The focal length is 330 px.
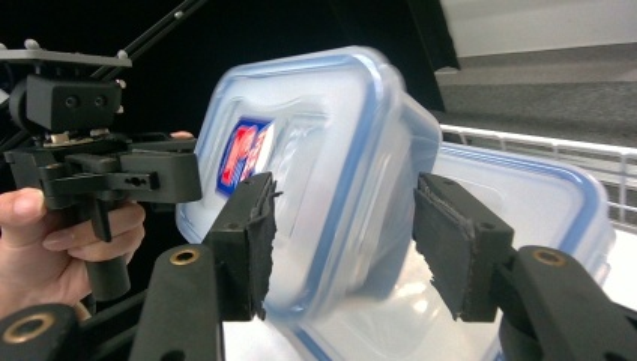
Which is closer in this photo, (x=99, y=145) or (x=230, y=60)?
(x=99, y=145)

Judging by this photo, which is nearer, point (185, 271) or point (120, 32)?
point (185, 271)

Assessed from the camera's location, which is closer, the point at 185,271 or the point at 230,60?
the point at 185,271

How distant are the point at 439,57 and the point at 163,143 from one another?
6.345 feet

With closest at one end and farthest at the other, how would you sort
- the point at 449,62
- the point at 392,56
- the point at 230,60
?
the point at 230,60 < the point at 392,56 < the point at 449,62

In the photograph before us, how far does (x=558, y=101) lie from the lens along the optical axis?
127.7 cm

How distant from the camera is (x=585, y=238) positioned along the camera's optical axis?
0.112 metres

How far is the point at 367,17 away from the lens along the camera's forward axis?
1.290 meters

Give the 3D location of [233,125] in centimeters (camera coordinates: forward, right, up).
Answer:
(20.4, -5.3, 3.4)

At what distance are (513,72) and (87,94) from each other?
68.68 inches

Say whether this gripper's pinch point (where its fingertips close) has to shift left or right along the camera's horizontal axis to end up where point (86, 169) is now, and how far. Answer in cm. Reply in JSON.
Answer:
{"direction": "left", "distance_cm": 13.0}

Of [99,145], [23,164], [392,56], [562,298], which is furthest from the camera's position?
[392,56]

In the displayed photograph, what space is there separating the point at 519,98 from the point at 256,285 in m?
1.615

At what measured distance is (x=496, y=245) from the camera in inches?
2.77

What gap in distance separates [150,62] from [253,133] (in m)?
1.018

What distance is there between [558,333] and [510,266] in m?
0.023

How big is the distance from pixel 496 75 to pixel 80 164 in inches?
69.73

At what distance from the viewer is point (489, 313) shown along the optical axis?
0.076 meters

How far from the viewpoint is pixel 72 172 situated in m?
0.173

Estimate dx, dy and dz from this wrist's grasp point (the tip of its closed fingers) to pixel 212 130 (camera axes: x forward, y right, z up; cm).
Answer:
(10.3, -7.8, 4.0)

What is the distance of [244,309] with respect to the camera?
0.075 metres

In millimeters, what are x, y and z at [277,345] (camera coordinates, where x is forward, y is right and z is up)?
(466, -58, -236)

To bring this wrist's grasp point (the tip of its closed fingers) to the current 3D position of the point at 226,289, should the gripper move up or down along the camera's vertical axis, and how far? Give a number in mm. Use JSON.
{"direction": "down", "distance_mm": 18}

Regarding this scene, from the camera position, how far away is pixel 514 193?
13.6cm

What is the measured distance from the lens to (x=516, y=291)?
0.216 feet

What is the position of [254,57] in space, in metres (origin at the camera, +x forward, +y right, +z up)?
(1.187, -0.231, 0.445)

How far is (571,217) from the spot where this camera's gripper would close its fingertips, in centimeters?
8.4
